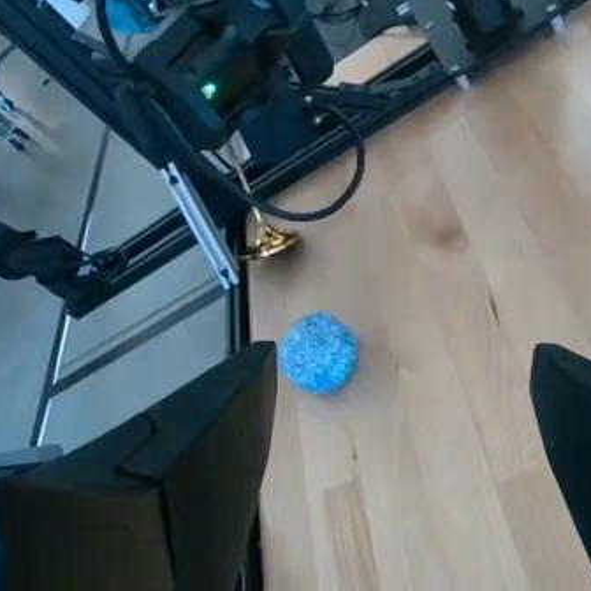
Prompt: gripper aperture needed for the blue patterned ball?
Response: roughly 62 millimeters

Prompt: Estimate the camera's range to the blue patterned ball.
Response: It's 460 millimeters away.

